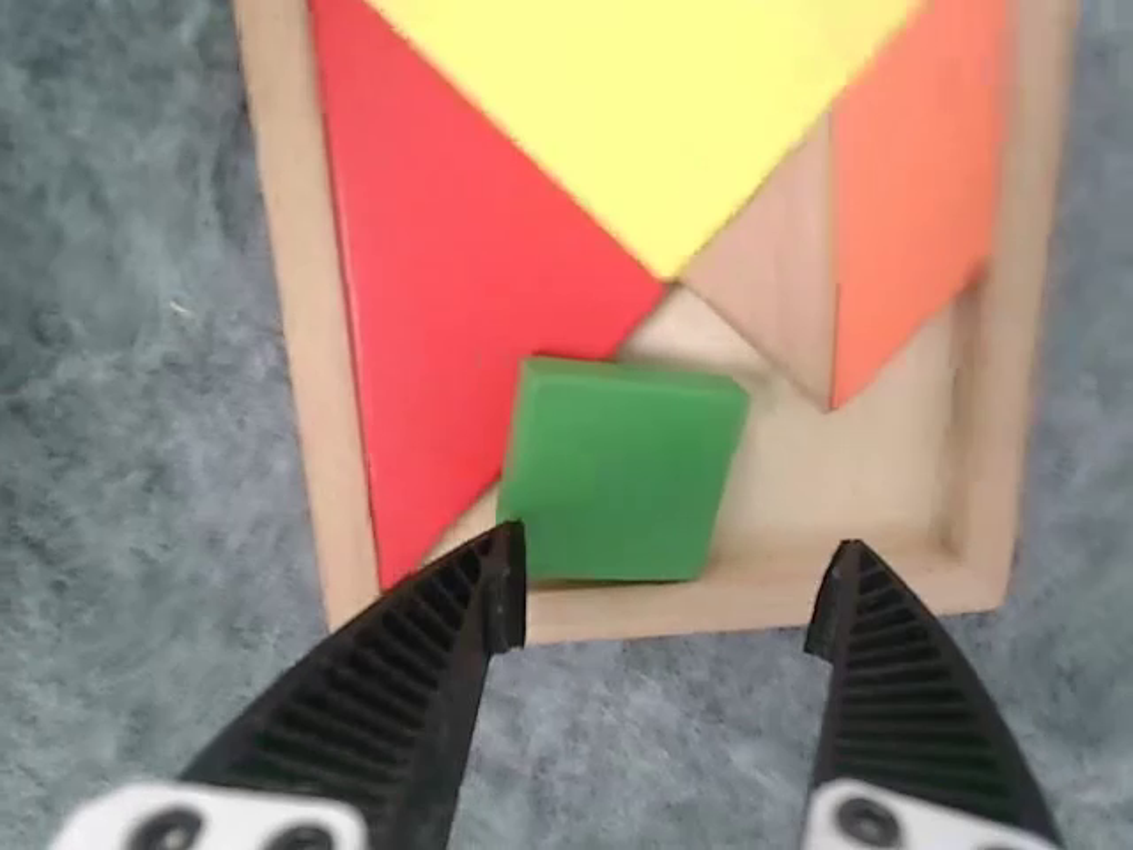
**Question:** If the photo is cropped starting at the upper edge, would the seated green square block at (620, 452) be removed before the red triangle?
**Answer:** No.

**Question:** Suppose the wooden tray at (910, 470) gets nudged to the right in the picture; would it end up more centred?
**Answer:** No.

